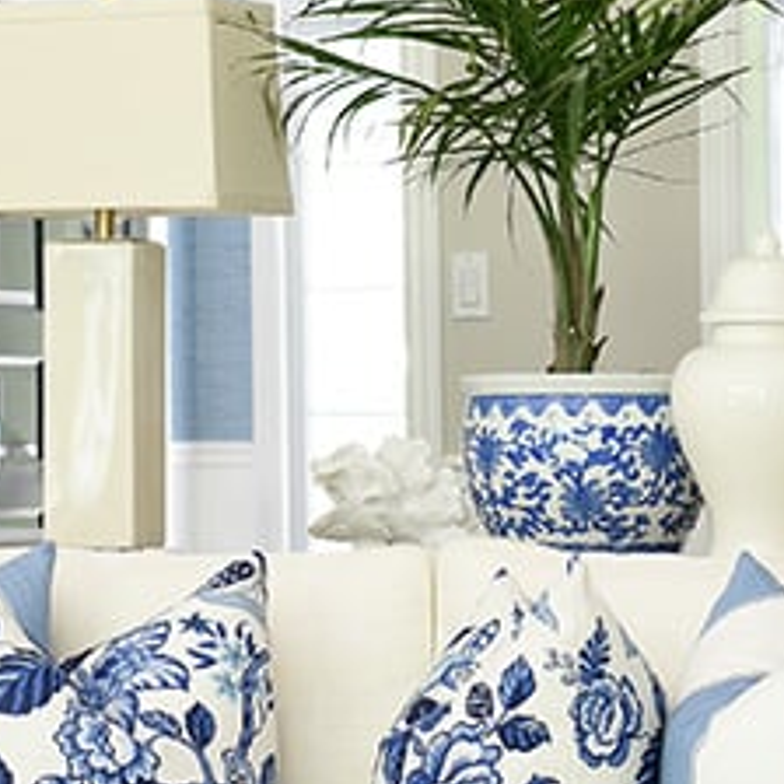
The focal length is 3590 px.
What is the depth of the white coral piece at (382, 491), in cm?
437.5
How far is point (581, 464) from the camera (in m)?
4.02
